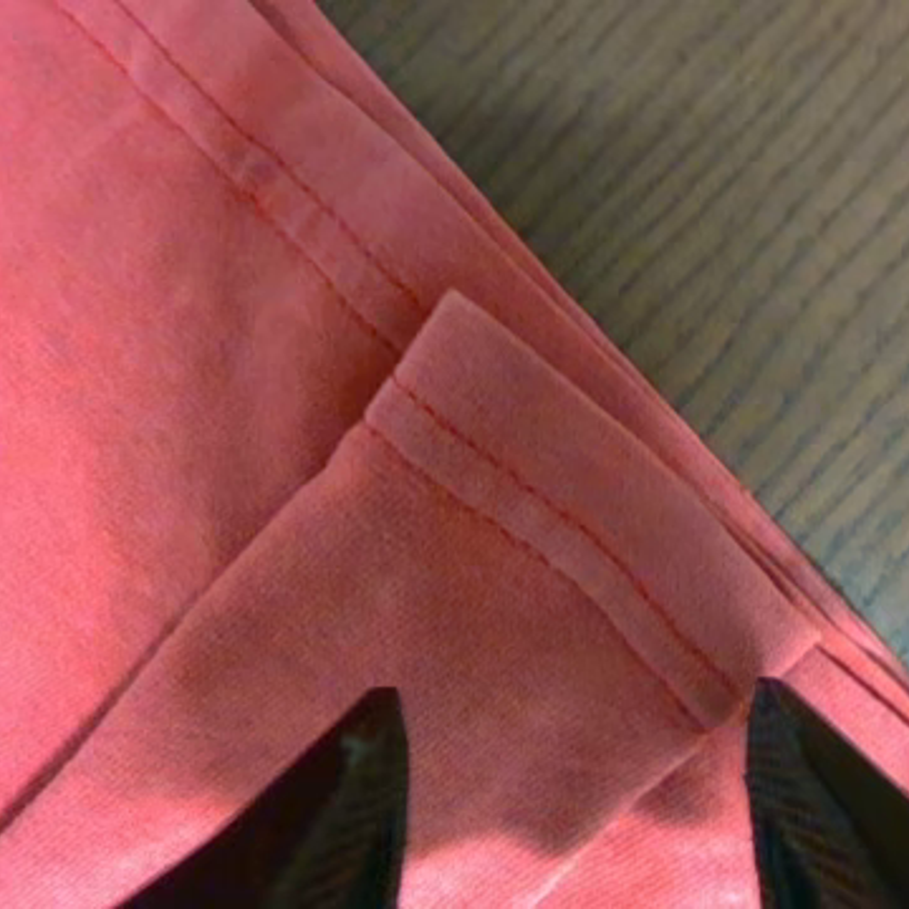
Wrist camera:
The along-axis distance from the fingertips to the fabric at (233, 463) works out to 1.1 inches.
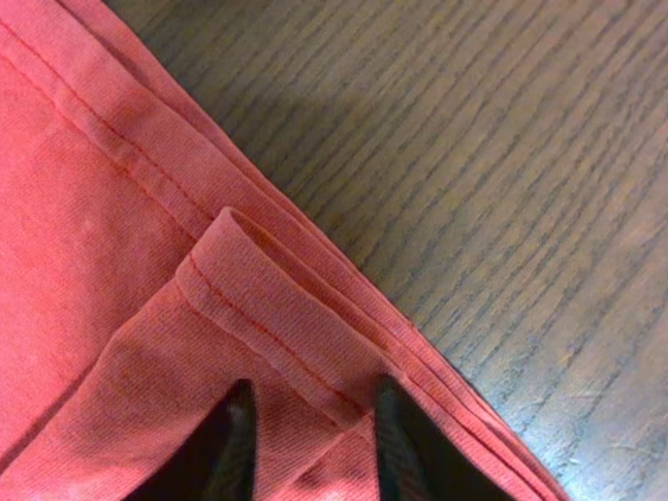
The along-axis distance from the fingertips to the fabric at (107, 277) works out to 1.0 inches.
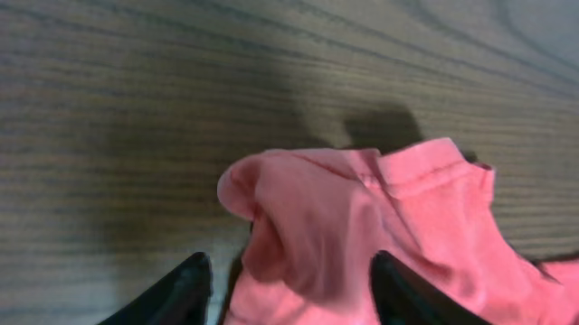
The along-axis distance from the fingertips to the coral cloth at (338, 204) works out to 1.4 inches.
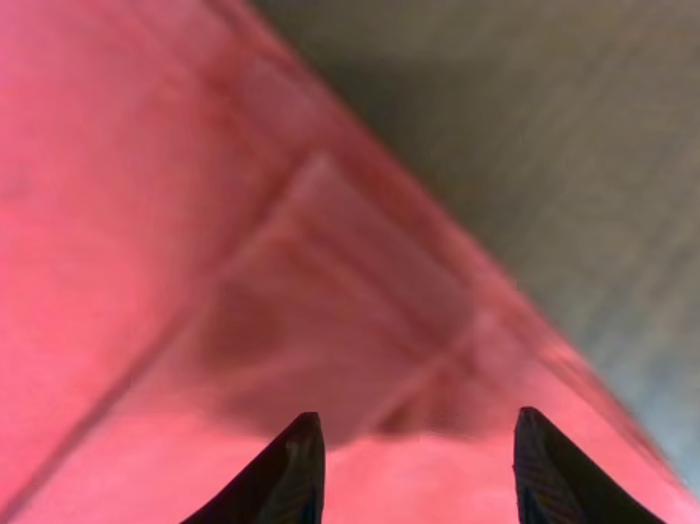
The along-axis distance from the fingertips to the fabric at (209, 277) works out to 1.5 inches.
